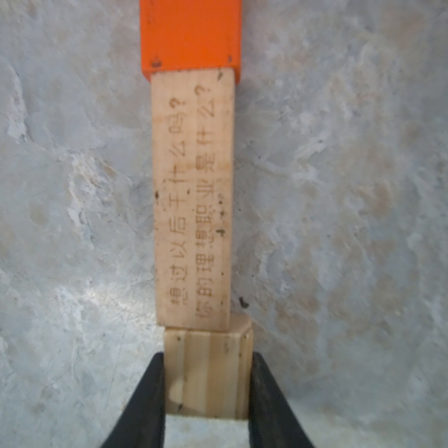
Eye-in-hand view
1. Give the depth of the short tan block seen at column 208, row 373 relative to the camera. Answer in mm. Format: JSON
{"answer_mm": 84}
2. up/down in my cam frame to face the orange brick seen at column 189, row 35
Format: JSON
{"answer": "up"}
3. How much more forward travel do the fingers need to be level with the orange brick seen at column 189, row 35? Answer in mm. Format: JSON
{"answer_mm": 24}
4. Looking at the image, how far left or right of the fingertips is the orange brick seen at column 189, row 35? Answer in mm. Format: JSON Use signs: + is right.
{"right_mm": -7}
